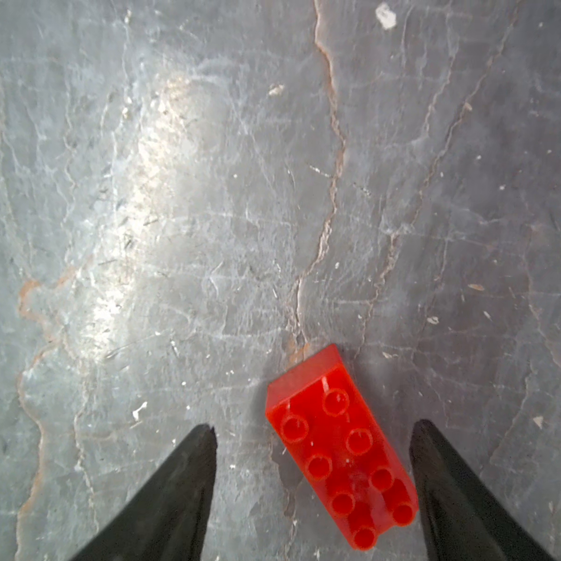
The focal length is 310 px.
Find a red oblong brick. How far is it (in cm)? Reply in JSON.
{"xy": [342, 446], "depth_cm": 10.1}
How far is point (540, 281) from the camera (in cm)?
12.8
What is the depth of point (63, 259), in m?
0.113
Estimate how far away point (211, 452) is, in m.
0.095
